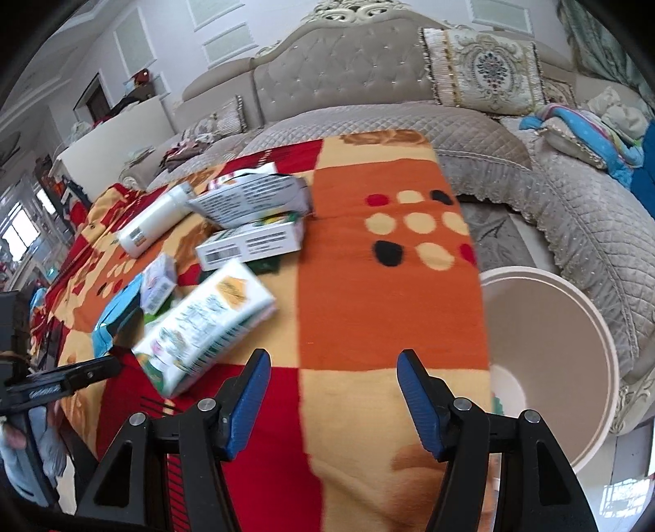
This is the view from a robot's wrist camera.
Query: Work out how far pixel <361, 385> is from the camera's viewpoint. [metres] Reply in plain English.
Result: In camera coordinates, pixel <361, 385> has a depth of 0.153 m.
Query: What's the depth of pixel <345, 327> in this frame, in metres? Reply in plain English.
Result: Pixel <345, 327> lies at roughly 0.185 m from the camera.
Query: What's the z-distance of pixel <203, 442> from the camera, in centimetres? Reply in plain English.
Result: Looking through the camera, pixel <203, 442> is about 5.7 cm away.
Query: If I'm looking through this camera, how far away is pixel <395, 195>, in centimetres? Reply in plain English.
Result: The z-distance from the camera to pixel <395, 195> is 27.9 cm.
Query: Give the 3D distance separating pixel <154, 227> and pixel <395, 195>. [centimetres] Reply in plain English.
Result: A string stretched from pixel <154, 227> to pixel <395, 195> would measure 38.9 cm.
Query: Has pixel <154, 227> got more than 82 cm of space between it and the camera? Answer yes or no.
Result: No.
